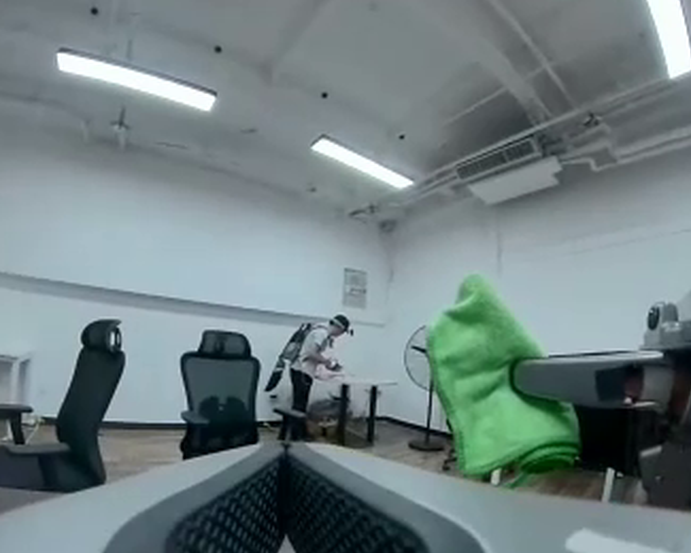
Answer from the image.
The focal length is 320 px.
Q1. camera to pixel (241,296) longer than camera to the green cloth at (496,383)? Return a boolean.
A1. True

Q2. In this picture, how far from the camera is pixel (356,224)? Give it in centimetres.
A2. 478.5

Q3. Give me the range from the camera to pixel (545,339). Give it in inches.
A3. 125.7

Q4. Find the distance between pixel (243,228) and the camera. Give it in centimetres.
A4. 360.4

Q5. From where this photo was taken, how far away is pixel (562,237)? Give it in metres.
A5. 3.246

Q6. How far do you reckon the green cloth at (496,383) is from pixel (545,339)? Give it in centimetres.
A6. 363.2

